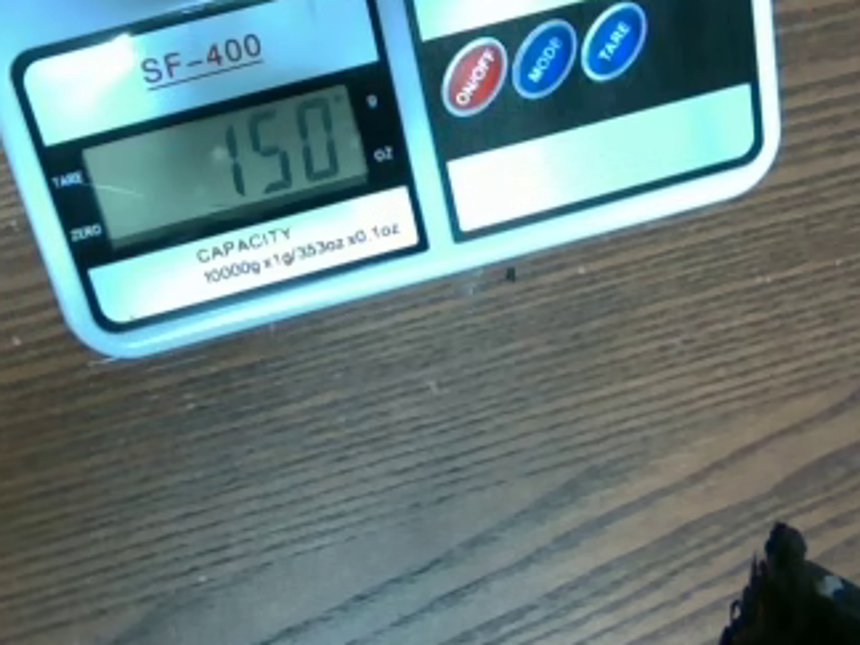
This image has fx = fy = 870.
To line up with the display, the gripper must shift left.
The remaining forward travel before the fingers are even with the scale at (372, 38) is 96 mm.
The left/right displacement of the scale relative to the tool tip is 5 mm right.
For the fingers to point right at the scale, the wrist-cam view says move up.
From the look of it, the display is 166 mm from the camera.
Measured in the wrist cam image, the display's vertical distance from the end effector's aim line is 22 mm up.
